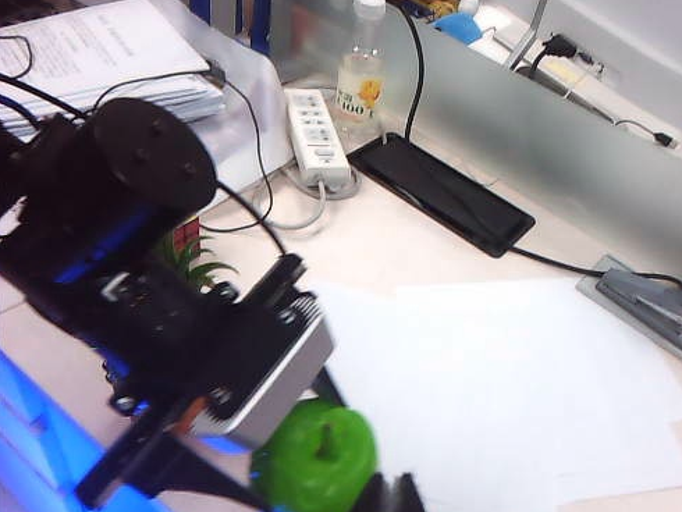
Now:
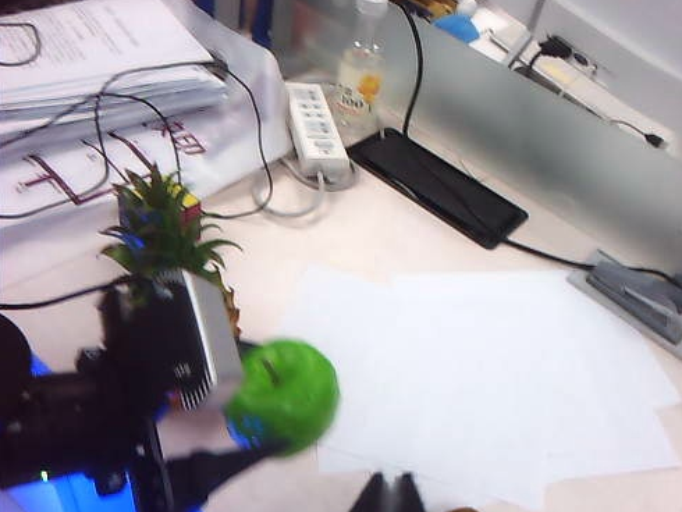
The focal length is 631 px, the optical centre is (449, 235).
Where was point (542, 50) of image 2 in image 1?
[545, 50]
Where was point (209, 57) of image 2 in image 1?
[206, 66]
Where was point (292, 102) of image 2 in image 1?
[292, 109]
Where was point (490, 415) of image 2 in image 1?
[499, 434]
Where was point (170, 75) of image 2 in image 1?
[166, 86]
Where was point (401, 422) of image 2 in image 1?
[407, 443]
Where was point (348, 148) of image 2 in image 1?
[349, 155]
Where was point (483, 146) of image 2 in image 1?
[488, 150]
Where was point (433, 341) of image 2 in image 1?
[439, 357]
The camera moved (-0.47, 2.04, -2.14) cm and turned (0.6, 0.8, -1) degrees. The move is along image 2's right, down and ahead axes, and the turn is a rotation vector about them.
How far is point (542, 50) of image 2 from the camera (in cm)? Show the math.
In image 1: (545, 50)
Lens distortion: small
Corrected for the turn = (545, 50) rotated by (-0.6, -0.8, 1) degrees = (539, 59)
Shift in y = 59 − 50 = 9 px, too small to triangulate
Depth ≈ 96.6 cm
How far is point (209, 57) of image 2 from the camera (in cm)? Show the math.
In image 1: (206, 66)
Lens distortion: small
Corrected for the turn = (206, 66) rotated by (-0.6, -0.8, 1) degrees = (199, 68)
Shift in y = 68 − 57 = 11 px
Pixels from centre = 68 − 235 = -167 px
Depth = (focal length × move down − pixels from centre × move ahead) / shift = (631 × 2.04 − (-167) × (-2.14)) / 11 = (1287.24 − 357.38) / 11 = 929.86 / 11 = 84.5 cm
